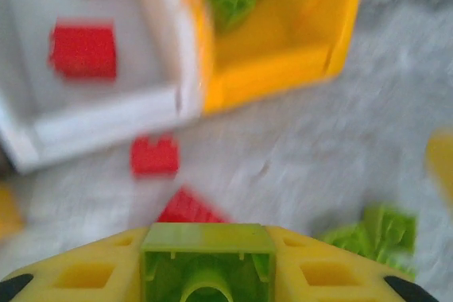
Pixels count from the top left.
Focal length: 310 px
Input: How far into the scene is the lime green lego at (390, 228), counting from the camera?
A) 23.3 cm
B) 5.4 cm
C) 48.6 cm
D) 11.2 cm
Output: A) 23.3 cm
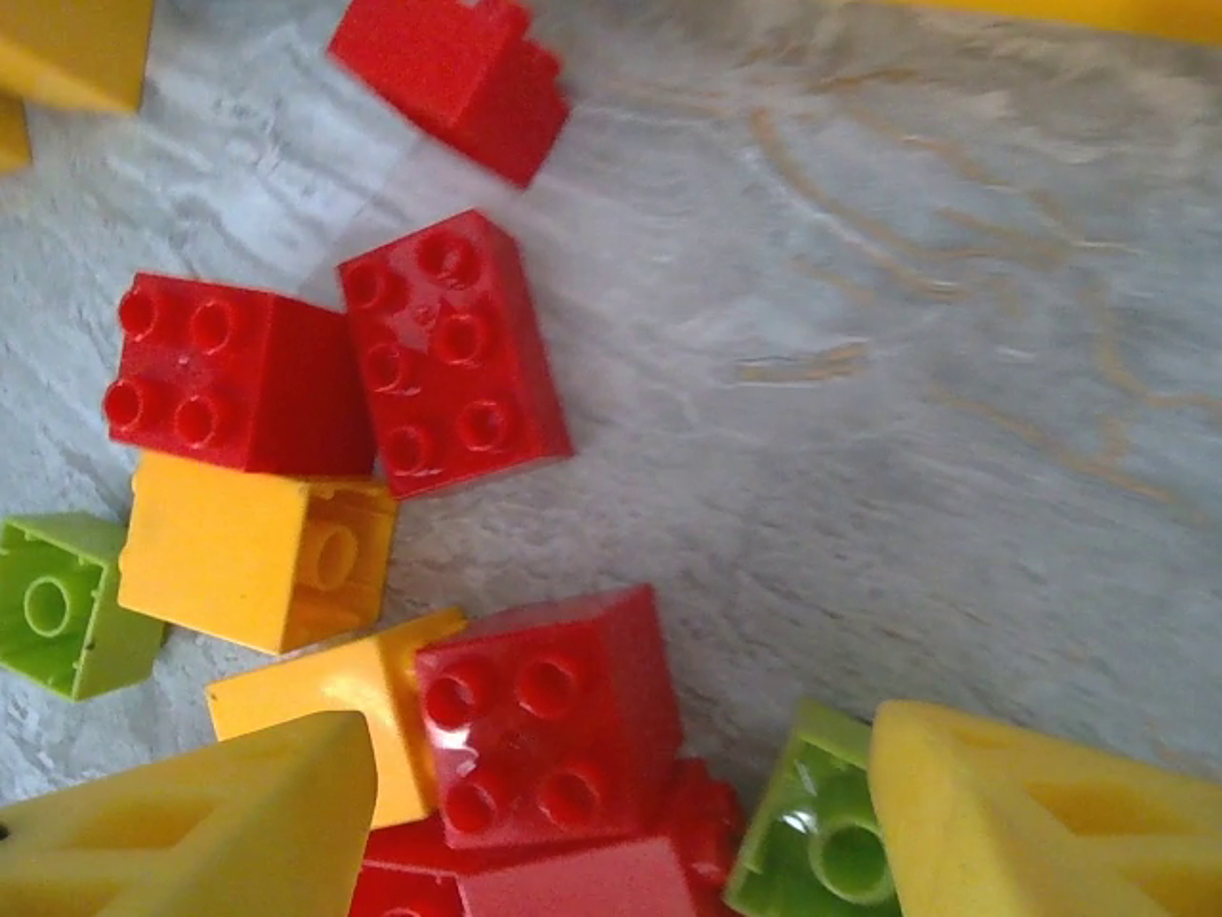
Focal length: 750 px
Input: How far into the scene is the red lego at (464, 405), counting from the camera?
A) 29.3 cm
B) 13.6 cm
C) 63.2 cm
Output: B) 13.6 cm
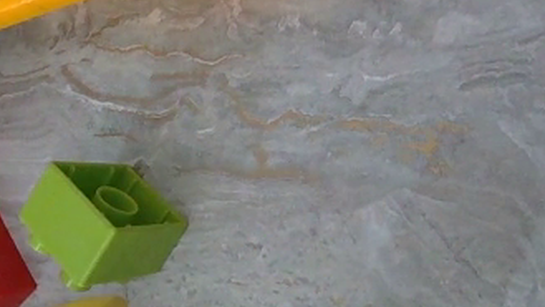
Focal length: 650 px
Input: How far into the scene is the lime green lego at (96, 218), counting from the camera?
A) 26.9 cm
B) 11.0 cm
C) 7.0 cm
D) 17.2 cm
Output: D) 17.2 cm
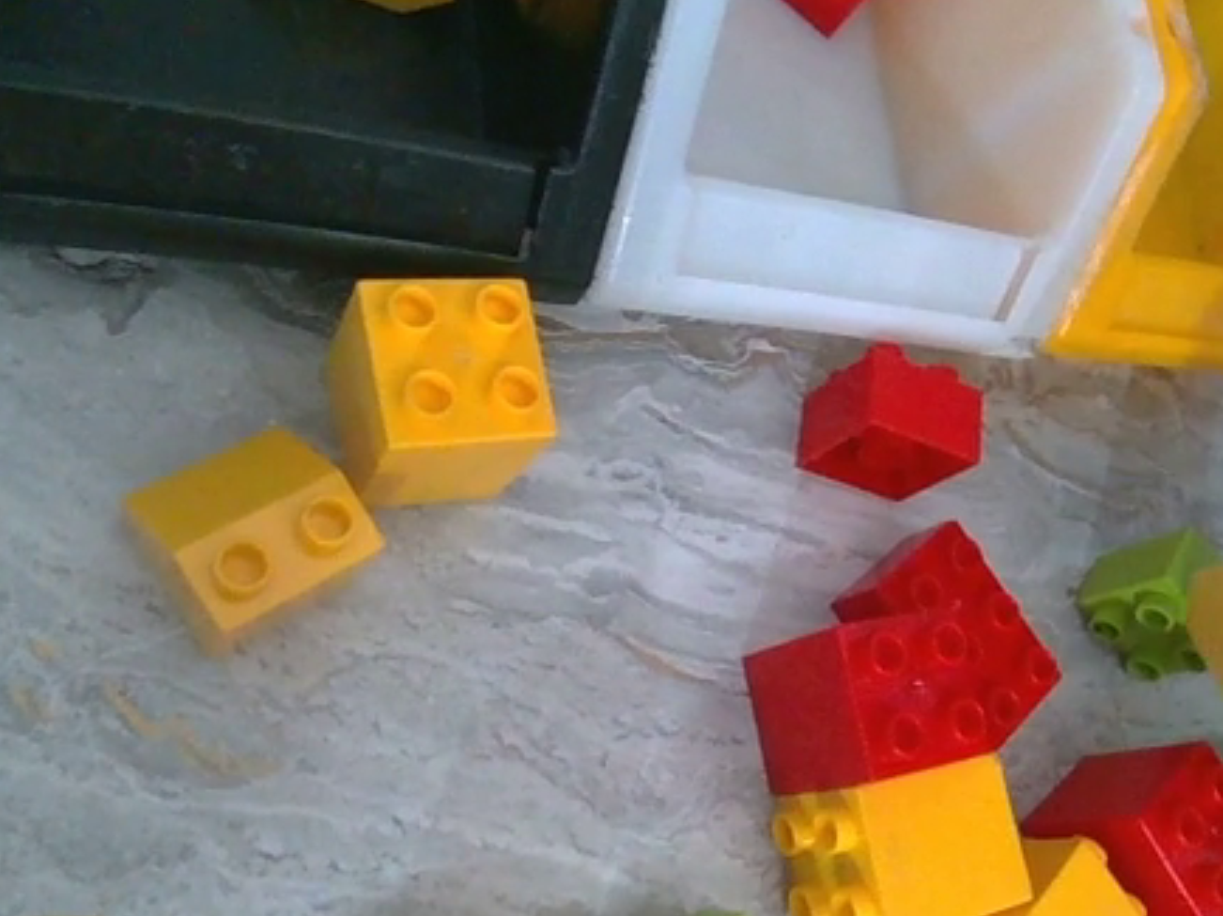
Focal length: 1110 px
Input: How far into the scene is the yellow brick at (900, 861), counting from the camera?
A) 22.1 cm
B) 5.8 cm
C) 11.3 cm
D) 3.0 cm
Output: A) 22.1 cm
